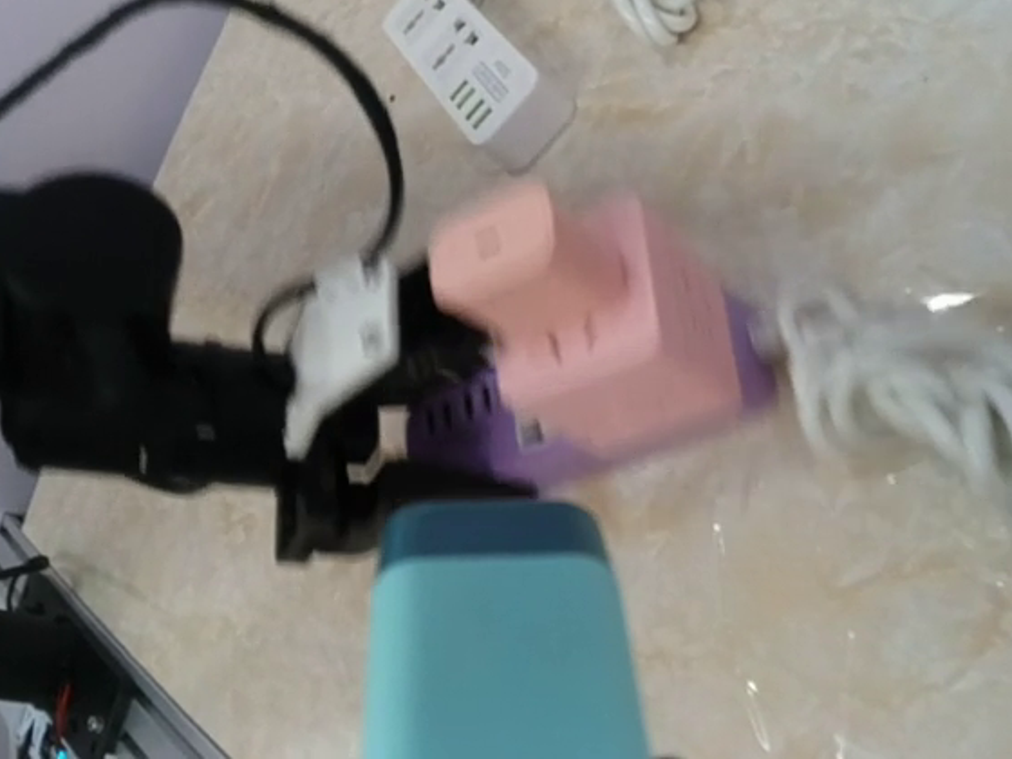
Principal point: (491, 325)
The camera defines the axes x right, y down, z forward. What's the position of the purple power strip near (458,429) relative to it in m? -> (-0.014, 0.044, 0.385)
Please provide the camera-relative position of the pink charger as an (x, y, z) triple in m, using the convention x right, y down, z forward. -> (0.038, 0.005, 0.268)
